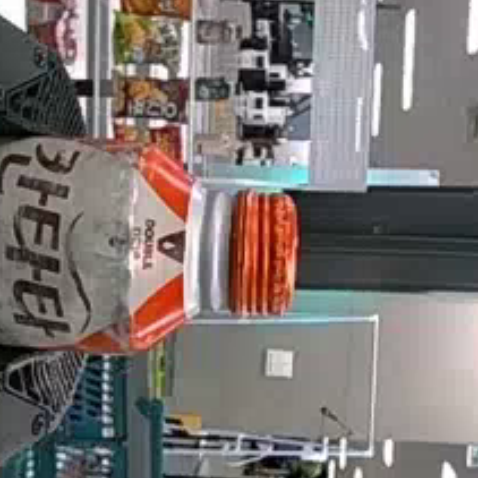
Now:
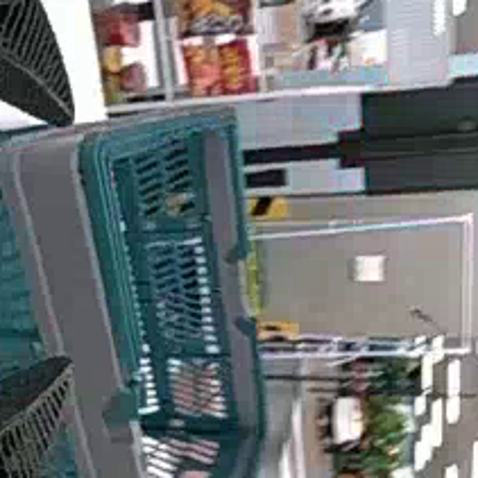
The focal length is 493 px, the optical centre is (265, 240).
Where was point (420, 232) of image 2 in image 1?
[331, 329]
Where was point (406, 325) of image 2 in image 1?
[315, 425]
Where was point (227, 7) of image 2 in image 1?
[164, 95]
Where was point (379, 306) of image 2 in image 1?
[288, 404]
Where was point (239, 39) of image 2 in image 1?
[172, 126]
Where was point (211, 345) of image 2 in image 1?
[107, 428]
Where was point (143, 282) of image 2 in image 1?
hidden
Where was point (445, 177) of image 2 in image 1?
[357, 277]
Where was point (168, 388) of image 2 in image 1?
out of view
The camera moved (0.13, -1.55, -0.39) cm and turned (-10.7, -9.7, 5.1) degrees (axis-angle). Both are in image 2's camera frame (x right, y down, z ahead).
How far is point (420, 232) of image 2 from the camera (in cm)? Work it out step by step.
Match in image 1: (331, 329)
Lens distortion: small
Corrected for the turn = (331, 329) rotated by (10.7, 9.7, -5.1) degrees = (421, 227)
Parallax in y = 227 - 232 = -5 px, too small to triangulate
Depth: about 222.8 cm
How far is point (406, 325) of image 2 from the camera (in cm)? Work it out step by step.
Match in image 1: (315, 425)
Lens distortion: small
Corrected for the turn = (315, 425) rotated by (10.7, 9.7, -5.1) degrees = (409, 321)
Parallax in y = 321 - 325 = -4 px, too small to triangulate
Depth: about 235.5 cm
